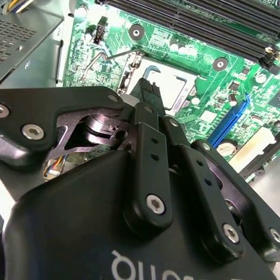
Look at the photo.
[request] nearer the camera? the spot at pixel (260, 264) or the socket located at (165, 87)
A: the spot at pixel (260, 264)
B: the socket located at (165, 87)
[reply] A: the spot at pixel (260, 264)
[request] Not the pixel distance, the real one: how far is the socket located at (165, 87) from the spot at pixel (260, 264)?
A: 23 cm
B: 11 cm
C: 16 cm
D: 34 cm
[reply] C: 16 cm
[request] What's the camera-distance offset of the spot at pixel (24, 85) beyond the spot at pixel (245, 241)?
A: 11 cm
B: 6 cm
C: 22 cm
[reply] B: 6 cm
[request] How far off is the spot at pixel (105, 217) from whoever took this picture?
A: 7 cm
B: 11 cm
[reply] A: 7 cm
